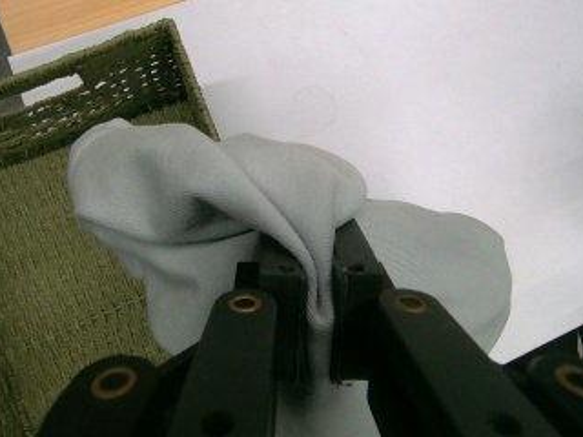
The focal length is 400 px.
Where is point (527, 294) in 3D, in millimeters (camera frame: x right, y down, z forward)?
(256, 82, 446)

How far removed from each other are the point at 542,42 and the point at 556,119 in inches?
3.80

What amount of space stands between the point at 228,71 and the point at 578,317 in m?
0.467

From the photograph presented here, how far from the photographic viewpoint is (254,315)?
6.8 cm

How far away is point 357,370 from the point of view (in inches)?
3.35

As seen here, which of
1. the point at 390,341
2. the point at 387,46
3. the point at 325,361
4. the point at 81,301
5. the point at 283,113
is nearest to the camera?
the point at 390,341

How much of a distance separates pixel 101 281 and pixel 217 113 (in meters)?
0.208

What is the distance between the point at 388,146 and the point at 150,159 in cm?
38.1

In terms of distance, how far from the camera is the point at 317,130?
17.10 inches

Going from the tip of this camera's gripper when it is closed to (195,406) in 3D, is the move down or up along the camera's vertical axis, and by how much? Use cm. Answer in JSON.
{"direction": "down", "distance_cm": 1.6}

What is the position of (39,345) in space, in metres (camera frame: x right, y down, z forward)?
(-0.238, 0.120, 0.355)

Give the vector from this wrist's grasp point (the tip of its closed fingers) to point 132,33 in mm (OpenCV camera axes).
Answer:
(-124, -150, 181)

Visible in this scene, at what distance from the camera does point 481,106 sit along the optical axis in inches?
18.49

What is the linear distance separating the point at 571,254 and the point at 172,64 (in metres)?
0.471

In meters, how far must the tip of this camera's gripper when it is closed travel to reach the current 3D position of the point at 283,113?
0.339

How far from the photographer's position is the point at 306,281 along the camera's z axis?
86 mm

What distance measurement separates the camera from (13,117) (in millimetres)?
330

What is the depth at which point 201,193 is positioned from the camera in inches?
3.64

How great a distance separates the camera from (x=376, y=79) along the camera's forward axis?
0.454 metres

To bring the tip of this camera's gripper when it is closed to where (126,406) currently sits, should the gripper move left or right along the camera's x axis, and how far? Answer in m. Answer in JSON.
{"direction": "left", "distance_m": 0.024}

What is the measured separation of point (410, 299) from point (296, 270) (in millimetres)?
23

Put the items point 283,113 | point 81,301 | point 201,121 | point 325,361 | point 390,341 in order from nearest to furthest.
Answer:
point 390,341
point 325,361
point 201,121
point 81,301
point 283,113

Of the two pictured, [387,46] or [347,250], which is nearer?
[347,250]

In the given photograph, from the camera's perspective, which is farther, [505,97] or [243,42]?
[505,97]

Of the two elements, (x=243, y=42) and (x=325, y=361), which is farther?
(x=243, y=42)

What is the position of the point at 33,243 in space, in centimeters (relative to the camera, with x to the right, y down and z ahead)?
(-25.1, 2.4, 36.7)

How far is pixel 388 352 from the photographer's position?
6.8 centimetres
